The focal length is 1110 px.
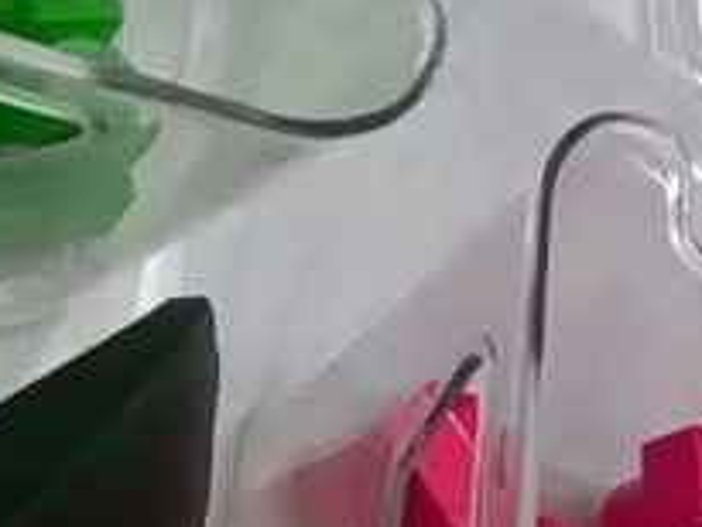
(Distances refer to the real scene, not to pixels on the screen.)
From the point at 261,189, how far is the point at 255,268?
2.1 centimetres

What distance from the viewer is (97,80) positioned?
0.12 m

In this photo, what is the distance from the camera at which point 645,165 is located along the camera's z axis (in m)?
0.37

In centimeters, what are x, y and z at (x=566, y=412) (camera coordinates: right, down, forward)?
(5.9, 4.0, 30.1)

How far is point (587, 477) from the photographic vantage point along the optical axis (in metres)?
0.29

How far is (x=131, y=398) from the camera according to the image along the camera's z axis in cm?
8.2

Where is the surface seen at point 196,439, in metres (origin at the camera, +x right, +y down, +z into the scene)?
(-0.013, 0.015, 0.098)

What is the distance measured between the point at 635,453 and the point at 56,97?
0.23 meters

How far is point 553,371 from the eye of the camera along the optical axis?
30.4 cm

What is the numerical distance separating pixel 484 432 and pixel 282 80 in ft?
0.52

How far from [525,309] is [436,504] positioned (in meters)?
0.08

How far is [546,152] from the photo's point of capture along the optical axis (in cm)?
34.1

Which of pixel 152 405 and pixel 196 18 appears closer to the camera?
pixel 152 405

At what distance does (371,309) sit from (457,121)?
0.08 m

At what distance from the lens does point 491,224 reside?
1.030ft

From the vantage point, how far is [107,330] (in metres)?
0.23

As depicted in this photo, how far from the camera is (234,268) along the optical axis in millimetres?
259

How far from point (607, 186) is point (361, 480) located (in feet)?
0.56

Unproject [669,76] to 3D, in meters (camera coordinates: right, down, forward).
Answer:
(0.118, -0.069, 0.401)
